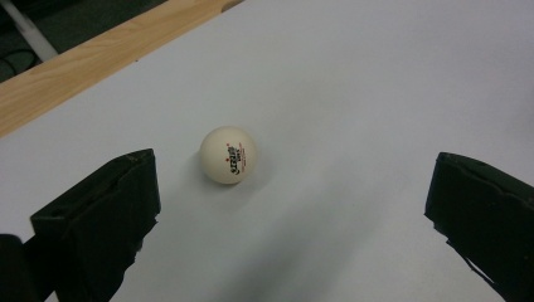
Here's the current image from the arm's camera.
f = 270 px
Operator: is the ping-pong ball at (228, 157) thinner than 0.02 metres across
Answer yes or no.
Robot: no
